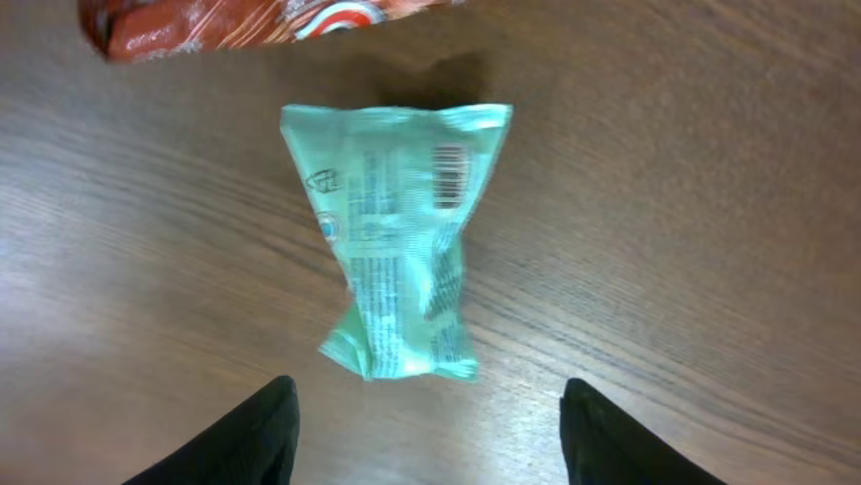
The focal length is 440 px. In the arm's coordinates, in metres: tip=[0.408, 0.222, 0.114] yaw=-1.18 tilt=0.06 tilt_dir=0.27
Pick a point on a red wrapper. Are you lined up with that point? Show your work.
Red wrapper: at (139, 28)
Going straight down, the gripper lands at: (426, 262)
Gap right in the image ~ -0.102 m
Gap up in the image ~ 0.082 m
Image right, in the arm's axes = (cos(yaw), sin(yaw)) = (cos(-1.18), sin(-1.18)) = (0.381, -0.925)
Image up, in the arm's axes = (-sin(yaw), cos(yaw)) = (0.925, 0.381)
Move = gap right * image right + gap up * image up = -0.102 * (0.381, -0.925) + 0.082 * (0.925, 0.381) = (0.037, 0.126) m
New position = tip + move = (0.408, 0.222) + (0.037, 0.126) = (0.445, 0.348) m
Distance to move = sqrt(0.037**2 + 0.126**2) = 0.131 m
Lined up (within 0.02 m)? 0.131 >= 0.02, so no
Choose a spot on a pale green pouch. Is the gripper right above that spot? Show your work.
Pale green pouch: at (393, 162)
Going straight down, the gripper lands at: (426, 262)
Gap right in the image ~ -0.012 m
Gap up in the image ~ 0.037 m
Image right, in the arm's axes = (cos(yaw), sin(yaw)) = (cos(-1.18), sin(-1.18)) = (0.381, -0.925)
Image up, in the arm's axes = (-sin(yaw), cos(yaw)) = (0.925, 0.381)
Move = gap right * image right + gap up * image up = -0.012 * (0.381, -0.925) + 0.037 * (0.925, 0.381) = (0.030, 0.025) m
New position = tip + move = (0.408, 0.222) + (0.030, 0.025) = (0.438, 0.247) m
Distance to move = sqrt(0.030**2 + 0.025**2) = 0.039 m
Lined up (within 0.02 m)? 0.039 >= 0.02, so no
